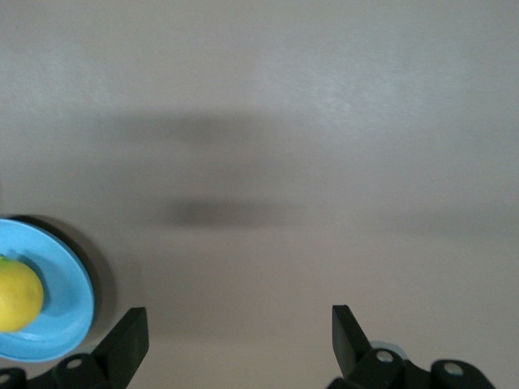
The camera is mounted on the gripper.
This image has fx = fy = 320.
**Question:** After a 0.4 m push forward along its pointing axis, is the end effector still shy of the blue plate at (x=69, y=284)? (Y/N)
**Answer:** N.

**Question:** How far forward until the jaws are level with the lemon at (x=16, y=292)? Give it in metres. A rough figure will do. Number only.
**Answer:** 0.19

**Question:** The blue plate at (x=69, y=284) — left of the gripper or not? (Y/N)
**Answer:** Y.

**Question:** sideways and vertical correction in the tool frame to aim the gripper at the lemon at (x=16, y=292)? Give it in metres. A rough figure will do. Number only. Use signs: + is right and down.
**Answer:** -0.27, 0.07

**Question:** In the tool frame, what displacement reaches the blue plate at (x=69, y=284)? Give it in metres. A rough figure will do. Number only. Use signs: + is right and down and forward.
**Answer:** -0.23, 0.08, 0.23

